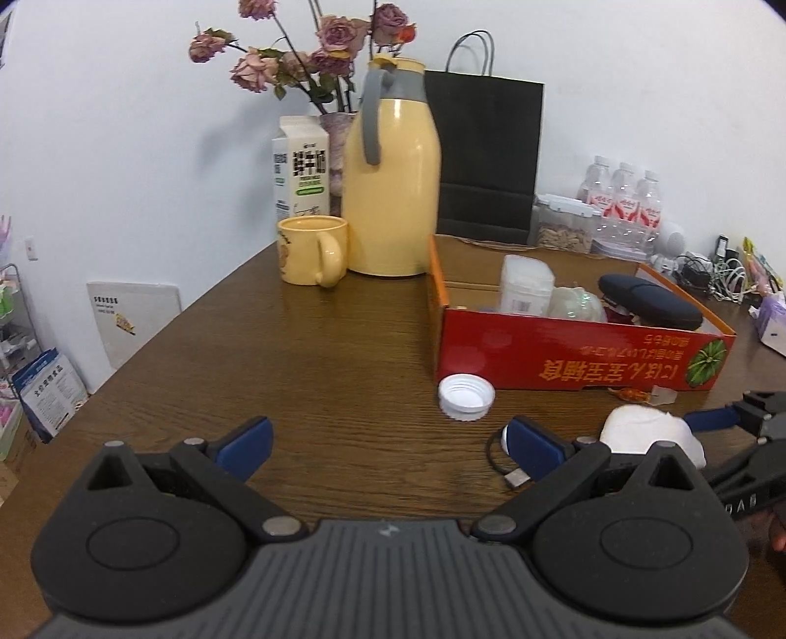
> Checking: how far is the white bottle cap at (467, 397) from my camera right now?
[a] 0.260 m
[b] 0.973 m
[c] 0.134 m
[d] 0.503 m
[a] 0.260 m
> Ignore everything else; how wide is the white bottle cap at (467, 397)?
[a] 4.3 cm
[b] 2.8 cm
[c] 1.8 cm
[a] 4.3 cm
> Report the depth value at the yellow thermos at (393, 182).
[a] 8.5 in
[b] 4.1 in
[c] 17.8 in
[c] 17.8 in
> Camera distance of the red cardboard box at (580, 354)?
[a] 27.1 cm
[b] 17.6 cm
[a] 27.1 cm
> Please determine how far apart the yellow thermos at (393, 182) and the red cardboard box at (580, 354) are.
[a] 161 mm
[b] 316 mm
[b] 316 mm
